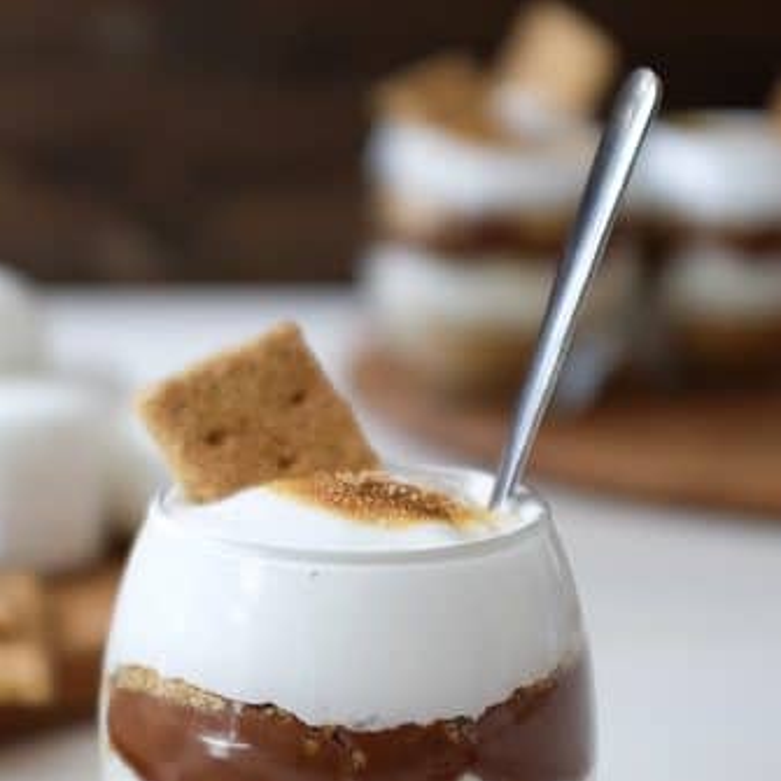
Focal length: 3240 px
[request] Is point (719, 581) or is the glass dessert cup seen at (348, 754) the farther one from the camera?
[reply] Point (719, 581)
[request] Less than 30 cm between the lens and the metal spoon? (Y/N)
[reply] N
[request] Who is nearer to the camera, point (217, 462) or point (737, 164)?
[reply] Point (217, 462)
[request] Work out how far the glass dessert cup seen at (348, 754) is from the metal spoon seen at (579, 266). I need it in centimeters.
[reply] 7.3 cm
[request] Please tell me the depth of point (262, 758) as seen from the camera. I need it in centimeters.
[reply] 41.4 cm
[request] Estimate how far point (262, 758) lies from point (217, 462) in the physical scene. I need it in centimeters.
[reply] 4.7 cm
